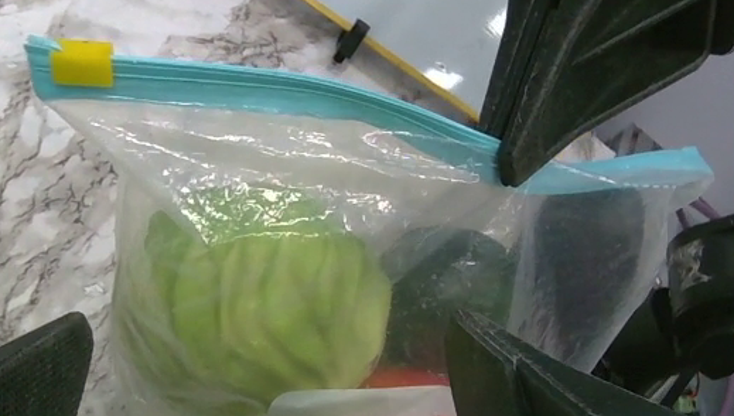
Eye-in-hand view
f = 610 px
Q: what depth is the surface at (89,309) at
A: about 31.0 cm
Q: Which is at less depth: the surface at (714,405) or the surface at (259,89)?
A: the surface at (259,89)
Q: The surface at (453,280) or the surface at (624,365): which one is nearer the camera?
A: the surface at (453,280)
